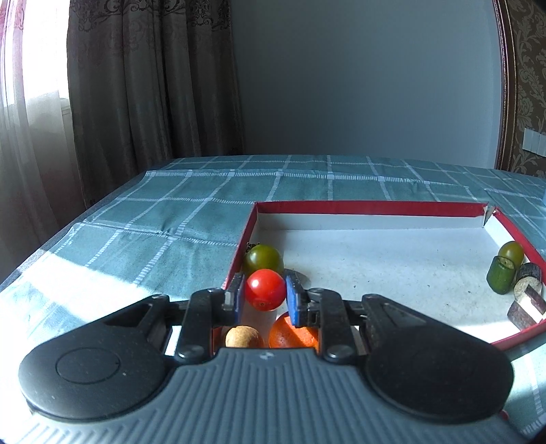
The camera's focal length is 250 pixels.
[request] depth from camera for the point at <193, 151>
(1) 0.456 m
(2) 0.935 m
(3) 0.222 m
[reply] (2) 0.935 m
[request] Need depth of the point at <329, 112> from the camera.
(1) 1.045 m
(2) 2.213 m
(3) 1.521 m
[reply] (1) 1.045 m
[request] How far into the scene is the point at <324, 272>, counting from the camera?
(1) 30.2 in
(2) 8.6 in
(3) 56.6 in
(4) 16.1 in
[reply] (2) 8.6 in
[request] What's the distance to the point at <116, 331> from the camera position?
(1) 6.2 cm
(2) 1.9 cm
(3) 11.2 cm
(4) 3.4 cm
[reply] (1) 6.2 cm
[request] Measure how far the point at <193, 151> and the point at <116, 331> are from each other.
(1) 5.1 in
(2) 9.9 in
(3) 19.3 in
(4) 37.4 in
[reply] (4) 37.4 in
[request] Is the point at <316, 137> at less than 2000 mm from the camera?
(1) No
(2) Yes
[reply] (2) Yes
